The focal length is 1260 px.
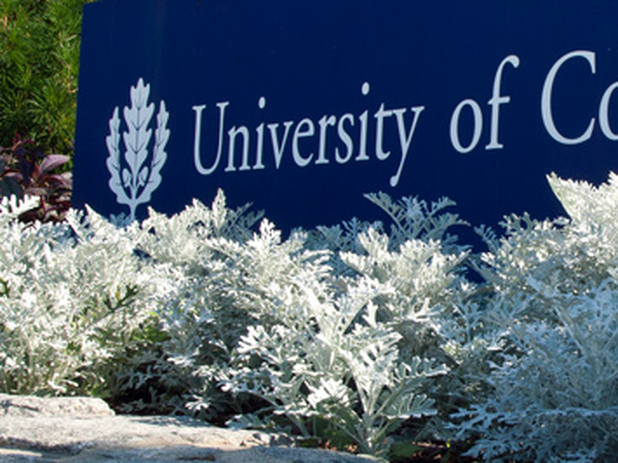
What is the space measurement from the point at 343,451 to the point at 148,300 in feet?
3.26

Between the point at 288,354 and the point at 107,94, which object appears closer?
the point at 288,354

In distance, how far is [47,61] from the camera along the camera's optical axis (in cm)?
761

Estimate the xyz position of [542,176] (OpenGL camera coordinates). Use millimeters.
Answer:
(690, 162, -3710)

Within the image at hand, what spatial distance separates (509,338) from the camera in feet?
8.68

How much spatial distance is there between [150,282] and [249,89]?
178 cm

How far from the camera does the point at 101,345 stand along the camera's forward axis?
336 centimetres

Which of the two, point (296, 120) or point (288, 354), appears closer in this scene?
point (288, 354)

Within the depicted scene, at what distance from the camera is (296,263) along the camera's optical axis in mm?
3219

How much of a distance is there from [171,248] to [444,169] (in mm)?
914

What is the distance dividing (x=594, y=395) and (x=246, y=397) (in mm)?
1326

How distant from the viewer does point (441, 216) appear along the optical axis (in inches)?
155

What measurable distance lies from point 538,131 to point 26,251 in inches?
59.1

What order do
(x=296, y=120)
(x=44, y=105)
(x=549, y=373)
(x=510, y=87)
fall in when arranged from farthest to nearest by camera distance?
1. (x=44, y=105)
2. (x=296, y=120)
3. (x=510, y=87)
4. (x=549, y=373)

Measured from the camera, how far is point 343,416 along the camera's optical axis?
2.58 m

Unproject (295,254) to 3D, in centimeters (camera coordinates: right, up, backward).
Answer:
(-3, -6, -347)

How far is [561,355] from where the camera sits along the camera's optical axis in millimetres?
2054

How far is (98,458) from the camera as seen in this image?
7.78ft

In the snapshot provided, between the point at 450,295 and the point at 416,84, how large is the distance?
135 centimetres

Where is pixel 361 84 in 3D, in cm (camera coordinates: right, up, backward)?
(18, 52, -447)

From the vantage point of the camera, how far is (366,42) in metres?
4.47

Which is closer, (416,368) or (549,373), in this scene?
(549,373)

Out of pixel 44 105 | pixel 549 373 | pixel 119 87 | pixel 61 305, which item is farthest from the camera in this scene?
pixel 44 105
